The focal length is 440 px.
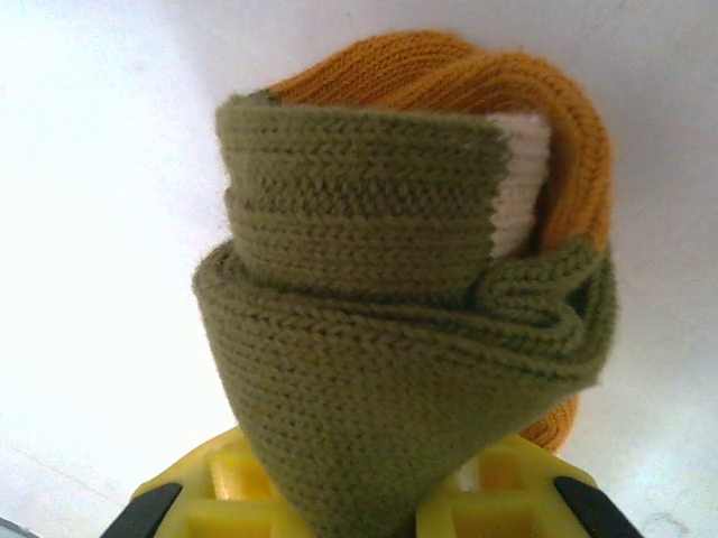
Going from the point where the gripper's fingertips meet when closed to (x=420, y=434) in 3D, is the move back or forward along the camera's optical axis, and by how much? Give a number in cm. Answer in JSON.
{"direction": "back", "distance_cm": 4.0}

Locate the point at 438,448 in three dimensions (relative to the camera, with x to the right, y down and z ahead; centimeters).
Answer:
(1.0, 2.2, 5.4)

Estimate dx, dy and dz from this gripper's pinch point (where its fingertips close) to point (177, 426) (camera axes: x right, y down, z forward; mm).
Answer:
(-54, 11, 33)

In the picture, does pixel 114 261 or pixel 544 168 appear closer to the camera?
pixel 544 168

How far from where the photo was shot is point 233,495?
0.062 m

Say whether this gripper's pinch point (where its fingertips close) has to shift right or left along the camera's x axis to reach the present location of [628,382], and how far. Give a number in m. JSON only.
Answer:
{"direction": "right", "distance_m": 0.052}

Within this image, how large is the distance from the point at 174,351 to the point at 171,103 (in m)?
0.061

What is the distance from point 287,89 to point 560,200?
0.152 ft

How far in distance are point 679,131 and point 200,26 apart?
78 mm

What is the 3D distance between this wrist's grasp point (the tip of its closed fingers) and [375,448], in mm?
42

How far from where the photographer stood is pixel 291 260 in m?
0.054

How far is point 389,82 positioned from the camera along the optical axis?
0.229 feet

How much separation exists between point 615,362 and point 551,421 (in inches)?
0.72

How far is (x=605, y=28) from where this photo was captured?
61mm

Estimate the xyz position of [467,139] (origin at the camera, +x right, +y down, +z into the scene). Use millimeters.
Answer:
(13, -15, 52)

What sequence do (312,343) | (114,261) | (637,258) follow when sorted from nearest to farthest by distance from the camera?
(312,343), (637,258), (114,261)

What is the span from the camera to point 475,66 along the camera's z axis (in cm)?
6.5

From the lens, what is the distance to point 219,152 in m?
0.084

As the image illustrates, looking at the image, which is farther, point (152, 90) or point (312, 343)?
point (152, 90)

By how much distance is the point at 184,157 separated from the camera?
86 mm

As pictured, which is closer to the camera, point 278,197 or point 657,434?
point 278,197

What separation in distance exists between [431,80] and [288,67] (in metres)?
0.025

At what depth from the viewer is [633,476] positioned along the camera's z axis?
97 millimetres

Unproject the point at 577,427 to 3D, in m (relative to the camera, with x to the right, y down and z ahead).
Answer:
(0.047, 0.034, 0.094)

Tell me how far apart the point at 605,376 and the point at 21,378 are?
0.525ft

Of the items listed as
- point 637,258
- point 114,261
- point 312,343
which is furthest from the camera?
point 114,261

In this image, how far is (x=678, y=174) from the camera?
0.222ft
